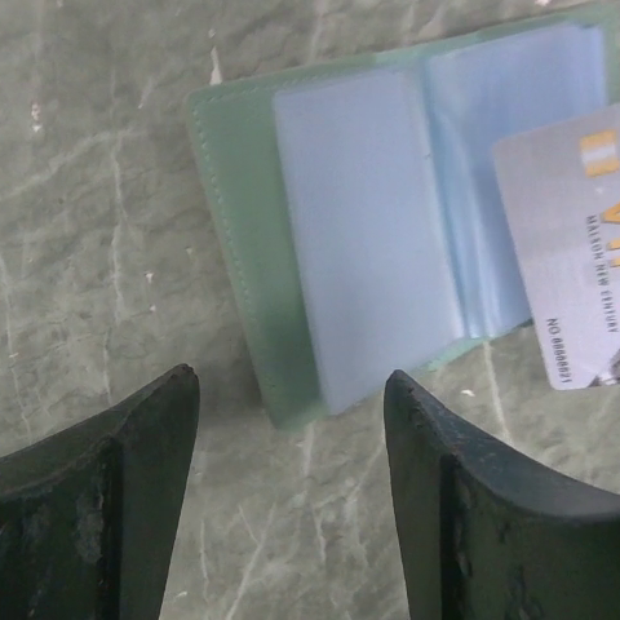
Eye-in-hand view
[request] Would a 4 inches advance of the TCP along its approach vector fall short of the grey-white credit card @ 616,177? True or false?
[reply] False
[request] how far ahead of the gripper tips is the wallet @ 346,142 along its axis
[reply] Roughly 2.3 inches.
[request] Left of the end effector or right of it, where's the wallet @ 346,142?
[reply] Should be right.
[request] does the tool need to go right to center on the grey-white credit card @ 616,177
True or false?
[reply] True
